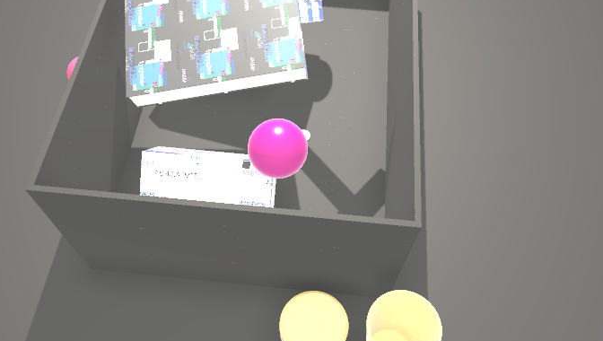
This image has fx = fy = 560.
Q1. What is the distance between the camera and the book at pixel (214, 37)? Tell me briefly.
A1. About 0.686 meters from the camera.

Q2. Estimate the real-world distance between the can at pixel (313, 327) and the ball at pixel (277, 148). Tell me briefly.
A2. Roughly 0.223 meters in a straight line.

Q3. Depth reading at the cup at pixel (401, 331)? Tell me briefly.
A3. The cup at pixel (401, 331) sits about 0.711 meters away.

